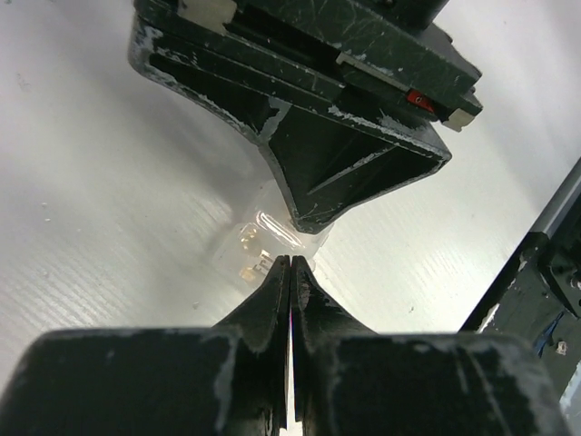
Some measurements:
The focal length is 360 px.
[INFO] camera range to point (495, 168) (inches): 10.5
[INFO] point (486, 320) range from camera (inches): 10.2
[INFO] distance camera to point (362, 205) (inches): 8.6
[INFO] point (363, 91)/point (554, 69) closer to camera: point (363, 91)
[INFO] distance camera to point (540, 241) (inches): 11.3
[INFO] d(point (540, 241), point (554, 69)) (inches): 5.7
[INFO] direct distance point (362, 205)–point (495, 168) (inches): 4.9
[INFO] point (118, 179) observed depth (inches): 6.5
